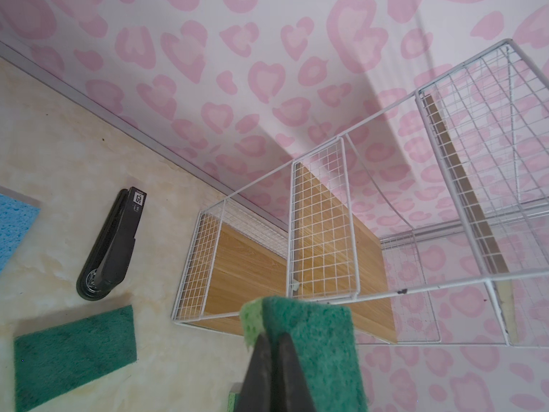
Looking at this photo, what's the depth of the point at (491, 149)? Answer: 0.485 m
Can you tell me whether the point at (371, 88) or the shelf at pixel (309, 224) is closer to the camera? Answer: the shelf at pixel (309, 224)
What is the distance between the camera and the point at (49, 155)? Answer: 0.330 m
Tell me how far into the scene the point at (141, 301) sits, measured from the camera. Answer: 0.366 m
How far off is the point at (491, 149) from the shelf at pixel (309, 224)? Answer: 0.435 m
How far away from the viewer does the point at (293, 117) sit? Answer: 0.436 m
